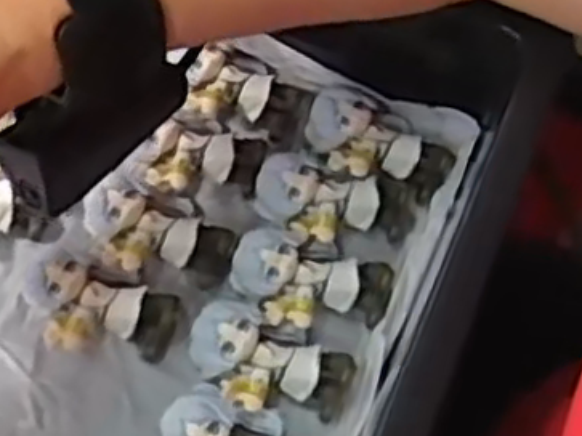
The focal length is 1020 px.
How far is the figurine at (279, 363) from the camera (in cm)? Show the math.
Edges: (190, 332), (344, 406)
Actual size ~ 6.4 cm
Size in the image = sqrt((344 - 190)**2 + (406 - 332)**2) = 171 px
Distance = focal length * actual size / size in the image = 1020 * 6.4 / 171 = 38.2 cm
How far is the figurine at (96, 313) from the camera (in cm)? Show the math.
Edges: (27, 282), (173, 340)
Actual size ~ 6.2 cm
Size in the image = sqrt((173 - 27)**2 + (340 - 282)**2) = 157 px
Distance = focal length * actual size / size in the image = 1020 * 6.2 / 157 = 40.3 cm
